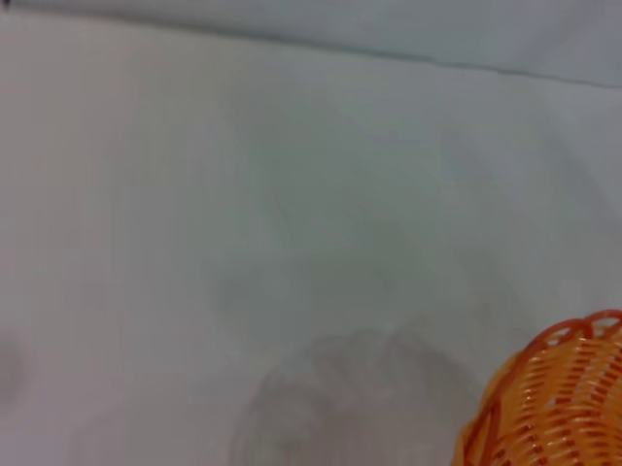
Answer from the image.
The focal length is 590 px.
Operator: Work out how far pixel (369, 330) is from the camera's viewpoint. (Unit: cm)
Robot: ~33.6 cm
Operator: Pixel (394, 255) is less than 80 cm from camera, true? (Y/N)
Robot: Y
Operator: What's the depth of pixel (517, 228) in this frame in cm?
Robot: ~47.1 cm
